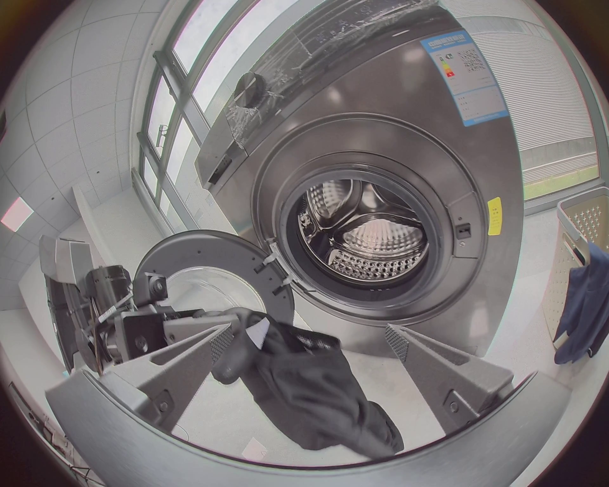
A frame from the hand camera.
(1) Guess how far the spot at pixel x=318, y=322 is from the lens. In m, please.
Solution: 0.535 m
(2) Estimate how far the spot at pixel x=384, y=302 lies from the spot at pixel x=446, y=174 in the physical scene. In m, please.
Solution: 0.283 m
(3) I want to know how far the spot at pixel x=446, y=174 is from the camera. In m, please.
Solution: 0.158 m
